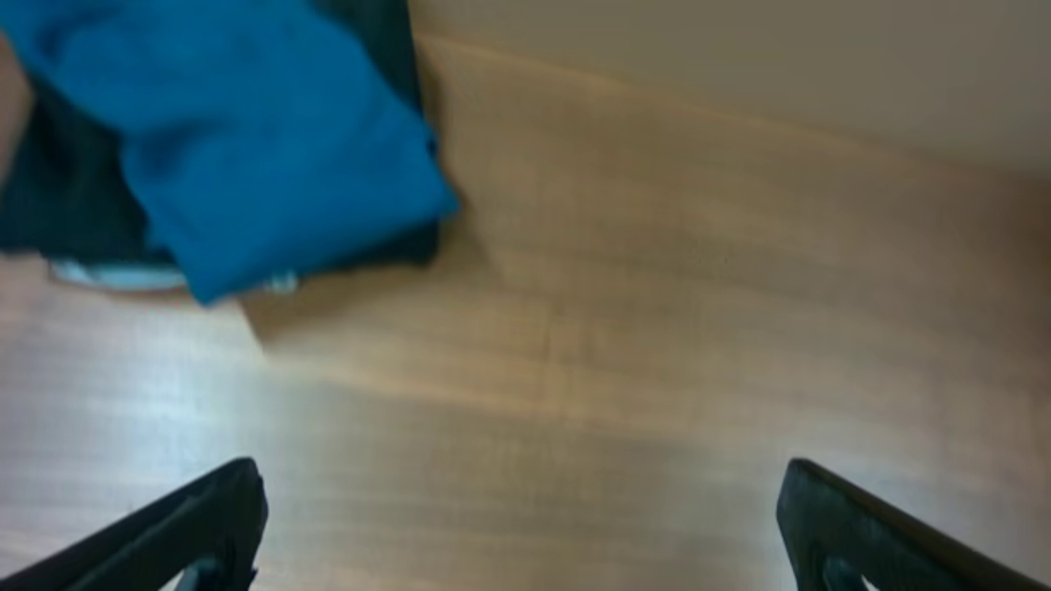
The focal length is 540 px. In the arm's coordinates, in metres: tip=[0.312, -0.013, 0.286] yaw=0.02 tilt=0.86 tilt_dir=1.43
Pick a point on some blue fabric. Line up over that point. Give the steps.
Blue fabric: at (283, 173)
Spot straight below the gripper: (445, 506)
Gap right in the image ~ -0.119 m
Gap up in the image ~ 0.192 m
Image right, in the arm's axes = (cos(yaw), sin(yaw)) = (cos(0.02), sin(0.02)) = (1.000, 0.020)
Image up, in the arm's axes = (-sin(yaw), cos(yaw)) = (-0.020, 1.000)
Move = gap right * image right + gap up * image up = -0.119 * (1.000, 0.020) + 0.192 * (-0.020, 1.000) = (-0.123, 0.190) m
New position = tip + move = (0.312, -0.013) + (-0.123, 0.190) = (0.189, 0.177) m
Distance to move = sqrt((-0.123)**2 + 0.190**2) = 0.226 m
Lined up to begin with (within 0.02 m)? 0.226 >= 0.02, so no
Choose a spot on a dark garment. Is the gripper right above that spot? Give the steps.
Dark garment: at (71, 210)
Spot straight below the gripper: (445, 506)
Gap right in the image ~ -0.255 m
Gap up in the image ~ 0.174 m
Image right, in the arm's axes = (cos(yaw), sin(yaw)) = (cos(0.02), sin(0.02)) = (1.000, 0.020)
Image up, in the arm's axes = (-sin(yaw), cos(yaw)) = (-0.020, 1.000)
Move = gap right * image right + gap up * image up = -0.255 * (1.000, 0.020) + 0.174 * (-0.020, 1.000) = (-0.258, 0.169) m
New position = tip + move = (0.312, -0.013) + (-0.258, 0.169) = (0.054, 0.156) m
Distance to move = sqrt((-0.258)**2 + 0.169**2) = 0.308 m
Lined up (within 0.02 m)? 0.308 >= 0.02, so no
